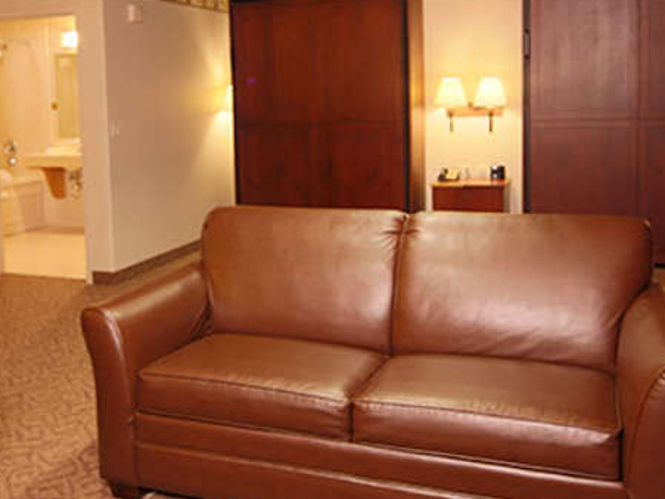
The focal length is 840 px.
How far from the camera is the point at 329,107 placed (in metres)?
6.73

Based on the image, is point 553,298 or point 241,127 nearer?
point 553,298

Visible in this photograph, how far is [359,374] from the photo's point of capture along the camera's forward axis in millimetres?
2624

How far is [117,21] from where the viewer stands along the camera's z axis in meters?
5.92

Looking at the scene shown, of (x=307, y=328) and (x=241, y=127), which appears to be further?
(x=241, y=127)

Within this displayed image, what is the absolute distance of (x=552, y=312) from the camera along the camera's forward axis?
278 centimetres

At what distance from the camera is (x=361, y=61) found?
21.5 feet

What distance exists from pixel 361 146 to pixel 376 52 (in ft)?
2.47

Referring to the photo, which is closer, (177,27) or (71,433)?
(71,433)

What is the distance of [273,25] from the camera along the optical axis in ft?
22.2

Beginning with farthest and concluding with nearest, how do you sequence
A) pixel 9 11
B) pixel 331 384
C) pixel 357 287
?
pixel 9 11, pixel 357 287, pixel 331 384

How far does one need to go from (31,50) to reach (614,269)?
7474 millimetres

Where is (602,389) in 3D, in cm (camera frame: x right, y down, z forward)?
(77, 40, 247)

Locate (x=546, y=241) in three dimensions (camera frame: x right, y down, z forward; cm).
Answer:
(72, -3, 288)

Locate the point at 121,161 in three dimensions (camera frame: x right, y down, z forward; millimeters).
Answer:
(-1571, -653, 6133)

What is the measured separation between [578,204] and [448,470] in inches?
174

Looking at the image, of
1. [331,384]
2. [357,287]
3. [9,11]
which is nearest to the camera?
[331,384]

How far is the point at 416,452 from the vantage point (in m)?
2.35

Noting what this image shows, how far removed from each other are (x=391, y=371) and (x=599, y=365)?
2.17 feet

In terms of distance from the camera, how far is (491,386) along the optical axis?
2436mm

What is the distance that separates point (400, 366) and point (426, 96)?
4881 mm

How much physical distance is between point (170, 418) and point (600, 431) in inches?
50.0

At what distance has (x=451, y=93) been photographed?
6748mm
